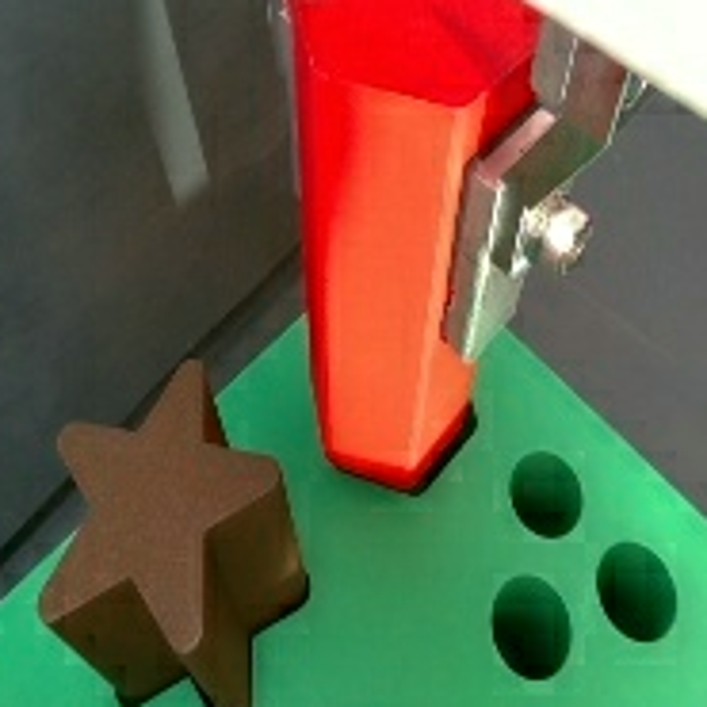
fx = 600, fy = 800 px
Operator: Tell me how far into the scene pixel <429, 571> sits, measured from the camera. Answer in inches. Just the number.
Robot: 6.8
Operator: depth of pixel <670, 212>
Answer in inches. Just the number.
Robot: 11.9
Operator: distance between pixel <40, 235> and pixel <28, 586>, in inches? Just the number.
Robot: 4.3
Operator: Estimate how far from the lens pixel <28, 586> is. Answer in inches. Just the number.
Robot: 7.0
Operator: Tell which is farther away: pixel <135, 59> or pixel <643, 601>.
Robot: pixel <135, 59>
Operator: i need the depth for pixel <468, 663>
Answer in inches. Just the number.
Robot: 6.3
